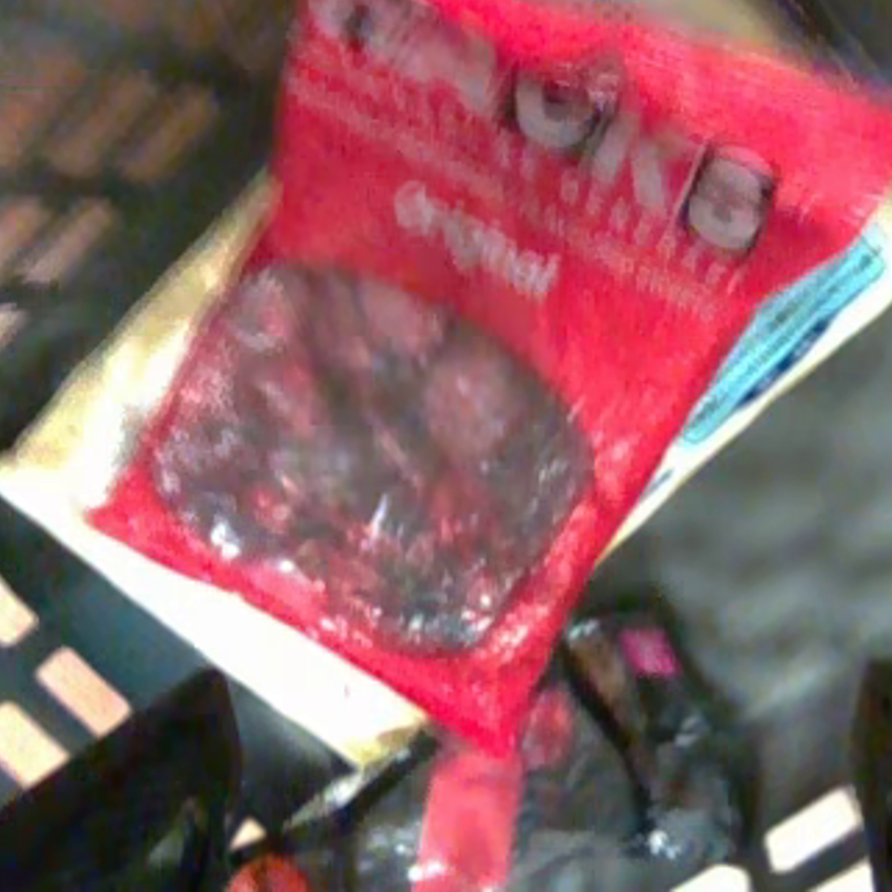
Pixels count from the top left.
- Side of the red snack packet at (493, 368) with respect to the end effector: left or right?
A. right B. left
- B
- what depth is the dark crinkled wrapper at (632, 723) at
A. 12.8 cm B. 25.1 cm
- B
- How far does the TCP still need to travel forward to reach the level of the pale flat pack at (106, 468)?
A. 12.1 cm B. 21.8 cm C. 6.7 cm D. 3.7 cm
- A
- If the end effector should aim straight at the dark crinkled wrapper at (632, 723), what in-plane move is needed?
A. 2.3 cm to the left, 12.1 cm up B. 2.3 cm to the right, 12.1 cm up C. 2.3 cm to the left, 12.1 cm down D. 2.3 cm to the right, 12.1 cm down
- D
- Checking alignment with the pale flat pack at (106, 468): does the arm go left or right?
A. right B. left
- B
